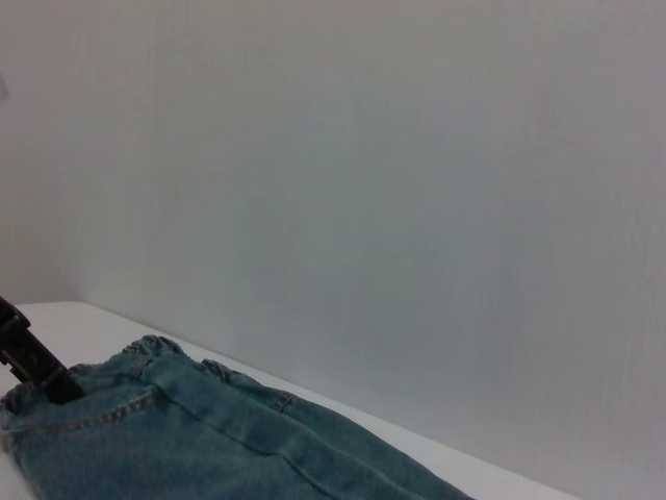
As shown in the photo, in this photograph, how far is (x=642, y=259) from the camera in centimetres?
39.6

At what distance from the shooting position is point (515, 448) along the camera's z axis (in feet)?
1.525

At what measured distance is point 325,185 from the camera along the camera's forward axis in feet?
1.838

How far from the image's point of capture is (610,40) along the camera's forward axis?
0.398 m

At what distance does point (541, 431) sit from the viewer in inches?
17.72

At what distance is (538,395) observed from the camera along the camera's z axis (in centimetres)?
44.9

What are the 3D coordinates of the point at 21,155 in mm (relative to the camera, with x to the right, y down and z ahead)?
(-457, -137, 912)

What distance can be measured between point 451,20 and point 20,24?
685mm

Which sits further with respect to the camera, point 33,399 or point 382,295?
point 382,295

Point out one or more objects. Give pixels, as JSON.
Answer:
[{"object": "shorts", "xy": [209, 439]}]

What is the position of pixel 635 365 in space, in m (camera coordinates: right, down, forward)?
(0.187, 0.072, 0.405)

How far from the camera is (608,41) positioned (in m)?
0.399

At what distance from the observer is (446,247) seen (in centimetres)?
48.7

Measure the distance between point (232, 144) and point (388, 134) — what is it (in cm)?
19.1

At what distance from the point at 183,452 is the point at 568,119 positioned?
0.332m

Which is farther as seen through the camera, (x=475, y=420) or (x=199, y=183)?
(x=199, y=183)

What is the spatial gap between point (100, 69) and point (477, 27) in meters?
0.503

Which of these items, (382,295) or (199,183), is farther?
(199,183)
